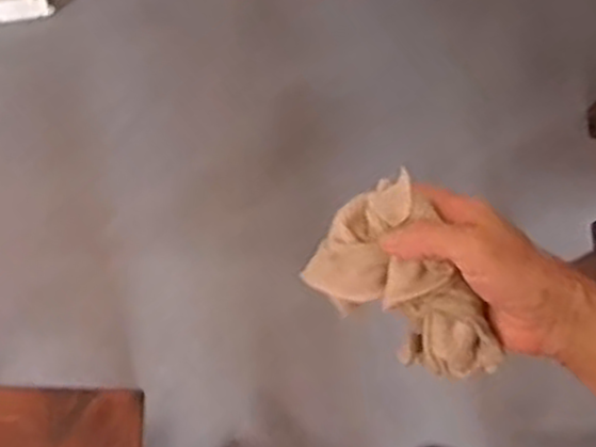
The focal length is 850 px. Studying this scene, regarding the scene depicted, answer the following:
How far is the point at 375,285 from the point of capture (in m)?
0.501

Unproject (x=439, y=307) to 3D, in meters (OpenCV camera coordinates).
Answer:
(0.076, 0.046, 0.480)

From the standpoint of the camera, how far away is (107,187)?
132.6 cm

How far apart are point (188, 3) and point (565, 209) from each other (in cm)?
72.0

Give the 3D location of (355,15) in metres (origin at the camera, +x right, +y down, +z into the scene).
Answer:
(0.090, -0.351, 1.435)

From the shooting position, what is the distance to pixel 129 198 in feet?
4.381

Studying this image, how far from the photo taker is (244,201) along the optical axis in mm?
1398

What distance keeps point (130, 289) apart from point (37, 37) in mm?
441

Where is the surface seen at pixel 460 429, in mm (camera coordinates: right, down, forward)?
(237, 308, 1320)

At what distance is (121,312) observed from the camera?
133.4 centimetres

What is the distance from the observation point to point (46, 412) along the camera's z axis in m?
0.861

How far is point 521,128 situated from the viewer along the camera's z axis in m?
1.457

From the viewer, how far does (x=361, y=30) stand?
144.1 cm

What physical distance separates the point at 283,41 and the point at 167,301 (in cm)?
47.7

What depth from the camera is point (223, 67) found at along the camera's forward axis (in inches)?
55.90
